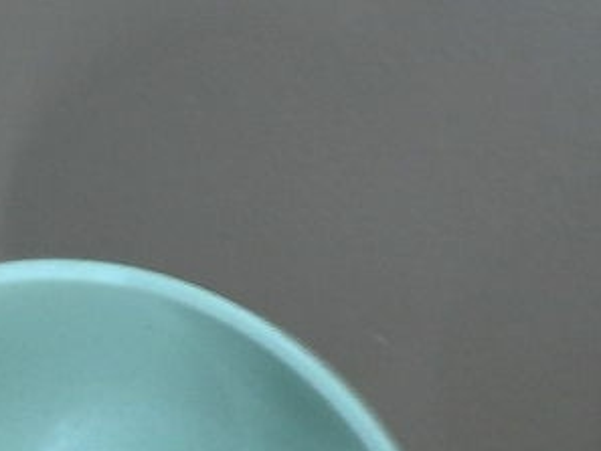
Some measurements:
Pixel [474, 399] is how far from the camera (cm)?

26.8 centimetres

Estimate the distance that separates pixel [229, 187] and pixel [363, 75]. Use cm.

5.3 centimetres

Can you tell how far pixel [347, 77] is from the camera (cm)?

27.2 centimetres

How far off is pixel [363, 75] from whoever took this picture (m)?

0.271 metres

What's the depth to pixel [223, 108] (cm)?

28.3 centimetres

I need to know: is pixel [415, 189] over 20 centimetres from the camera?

yes

